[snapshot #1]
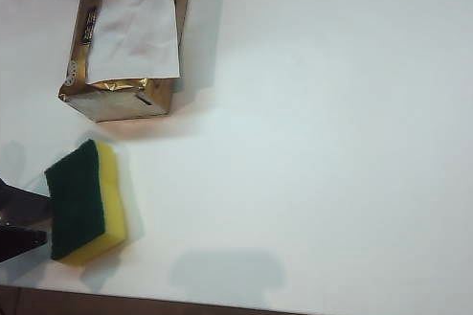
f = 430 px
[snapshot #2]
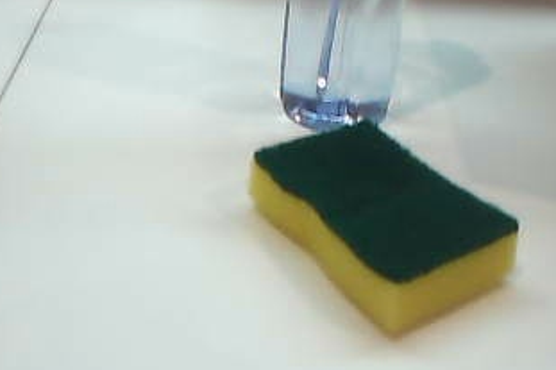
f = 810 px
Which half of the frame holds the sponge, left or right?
right
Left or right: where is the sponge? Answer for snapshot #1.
left
